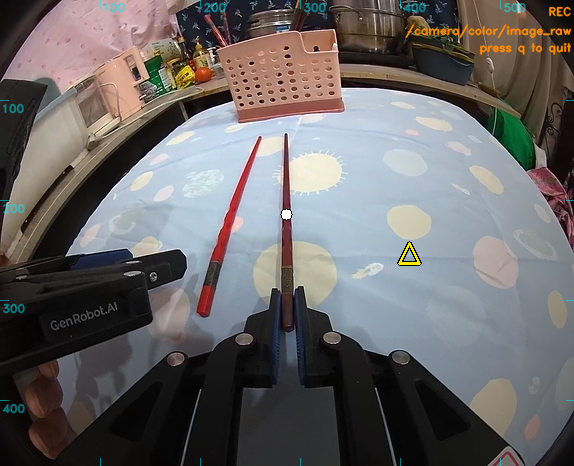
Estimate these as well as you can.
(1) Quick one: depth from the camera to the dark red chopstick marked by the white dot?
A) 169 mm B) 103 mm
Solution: A)
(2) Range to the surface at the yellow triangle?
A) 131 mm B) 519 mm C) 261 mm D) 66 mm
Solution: A)
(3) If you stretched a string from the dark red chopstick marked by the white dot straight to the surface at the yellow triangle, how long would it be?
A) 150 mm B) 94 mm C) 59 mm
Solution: B)
